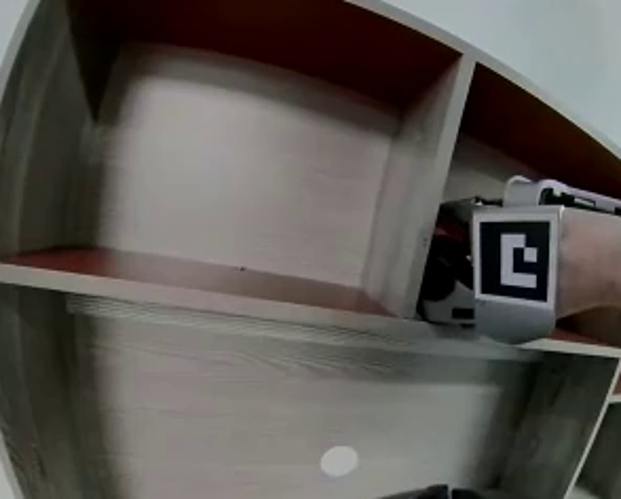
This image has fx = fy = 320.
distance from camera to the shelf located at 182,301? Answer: 213 mm
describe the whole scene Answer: A pale wood-look shelving unit with reddish-brown inner surfaces fills most of the view, seen at a tilt with a pale wall behind it. The large upper-left compartment looks empty, while a grey device with a black and white marker reaches into the compartment on the right. A white oval spot shows in the lower section, and something dark pokes in at the bottom edge.
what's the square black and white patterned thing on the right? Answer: It's a printed fiducial-style marker on a grey device.
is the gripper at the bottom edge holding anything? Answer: Only a bit of something dark shows at the bottom edge, and nothing can be seen held in it.
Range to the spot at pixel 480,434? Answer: 377 mm
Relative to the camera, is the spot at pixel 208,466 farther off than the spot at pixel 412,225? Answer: Yep
